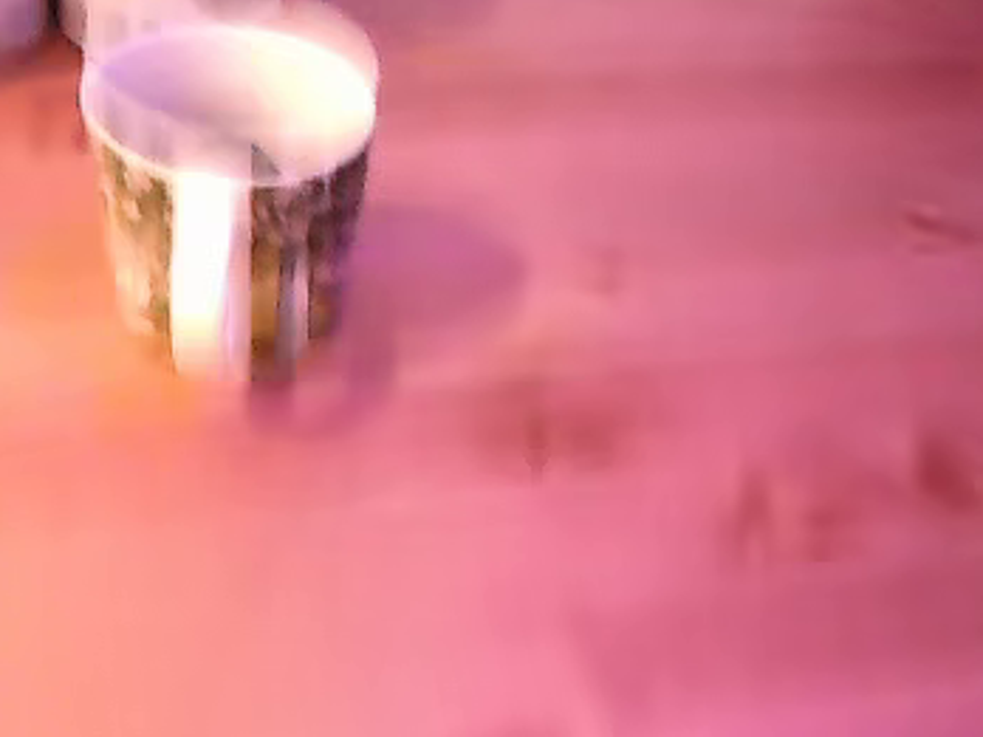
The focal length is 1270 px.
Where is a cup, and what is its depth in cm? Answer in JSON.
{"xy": [227, 120], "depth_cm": 40.3}
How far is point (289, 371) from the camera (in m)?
0.405
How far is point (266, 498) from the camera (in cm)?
37.1
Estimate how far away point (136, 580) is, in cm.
34.5
